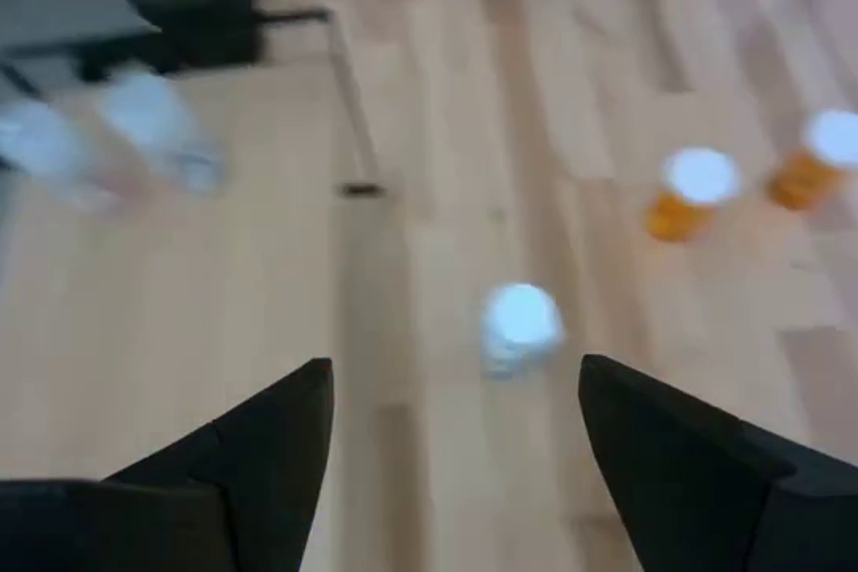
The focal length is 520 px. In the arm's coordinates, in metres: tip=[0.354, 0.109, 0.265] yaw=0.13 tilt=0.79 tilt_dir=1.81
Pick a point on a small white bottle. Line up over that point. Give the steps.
Small white bottle: pixel (521, 320)
Spot straight below the gripper: (469, 486)
Gap right in the picture ≈ 0.037 m
Gap up in the picture ≈ 0.087 m
Picture right, in the arm's axes = (cos(yaw), sin(yaw)) = (cos(0.13), sin(0.13)) = (0.992, 0.130)
Picture up, in the arm's axes = (-sin(yaw), cos(yaw)) = (-0.130, 0.992)
Move = gap right × picture right + gap up × picture up = 0.037 × (0.992, 0.130) + 0.087 × (-0.130, 0.992) = (0.025, 0.091) m
New position = tip + move = (0.354, 0.109) + (0.025, 0.091) = (0.379, 0.200) m
Distance to move = √(0.025² + 0.091²) = 0.094 m
Lined up before moving (within 0.02 m)? 0.094 ≥ 0.02, so no
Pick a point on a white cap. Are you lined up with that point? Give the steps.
White cap: pixel (701, 175)
Spot straight below the gripper: (469, 486)
Gap right in the picture ≈ 0.171 m
Gap up in the picture ≈ 0.194 m
Picture right, in the arm's axes = (cos(yaw), sin(yaw)) = (cos(0.13), sin(0.13)) = (0.992, 0.130)
Picture up, in the arm's axes = (-sin(yaw), cos(yaw)) = (-0.130, 0.992)
Move = gap right × picture right + gap up × picture up = 0.171 × (0.992, 0.130) + 0.194 × (-0.130, 0.992) = (0.144, 0.215) m
New position = tip + move = (0.354, 0.109) + (0.144, 0.215) = (0.498, 0.324) m
Distance to move = √(0.144² + 0.215²) = 0.259 m
Lined up (within 0.02 m)? 0.259 ≥ 0.02, so no
